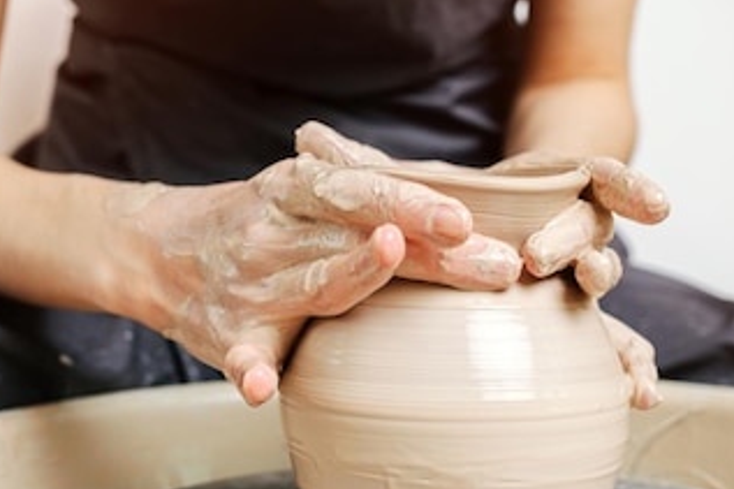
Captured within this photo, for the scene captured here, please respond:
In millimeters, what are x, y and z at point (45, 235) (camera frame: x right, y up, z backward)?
(-224, 6, -967)

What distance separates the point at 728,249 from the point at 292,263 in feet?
5.50

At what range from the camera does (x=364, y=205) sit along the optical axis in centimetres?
71

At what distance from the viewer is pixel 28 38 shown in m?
1.83

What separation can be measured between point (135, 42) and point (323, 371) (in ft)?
2.27

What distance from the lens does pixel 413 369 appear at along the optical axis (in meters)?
0.74

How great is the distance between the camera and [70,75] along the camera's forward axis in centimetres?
145

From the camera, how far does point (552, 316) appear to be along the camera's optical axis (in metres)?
0.77

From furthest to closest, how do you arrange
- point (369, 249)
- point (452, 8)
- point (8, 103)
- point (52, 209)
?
1. point (8, 103)
2. point (452, 8)
3. point (52, 209)
4. point (369, 249)

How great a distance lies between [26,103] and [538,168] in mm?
1149

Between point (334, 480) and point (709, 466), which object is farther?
point (709, 466)

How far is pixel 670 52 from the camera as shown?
2.27m

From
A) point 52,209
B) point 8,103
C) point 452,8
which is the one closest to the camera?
point 52,209

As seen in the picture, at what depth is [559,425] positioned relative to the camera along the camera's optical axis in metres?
0.75

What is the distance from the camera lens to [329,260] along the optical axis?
0.73 m

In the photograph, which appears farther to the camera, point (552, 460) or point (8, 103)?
point (8, 103)

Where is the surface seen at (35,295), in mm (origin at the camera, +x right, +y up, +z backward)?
(-238, -37, -999)

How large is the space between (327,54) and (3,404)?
1.52 ft

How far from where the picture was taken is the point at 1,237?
100 cm

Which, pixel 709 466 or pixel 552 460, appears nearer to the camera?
pixel 552 460

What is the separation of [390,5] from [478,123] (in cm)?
19

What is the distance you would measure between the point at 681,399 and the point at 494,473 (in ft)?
1.27

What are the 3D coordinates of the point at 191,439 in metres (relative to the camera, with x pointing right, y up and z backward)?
(-0.13, -0.15, -1.06)
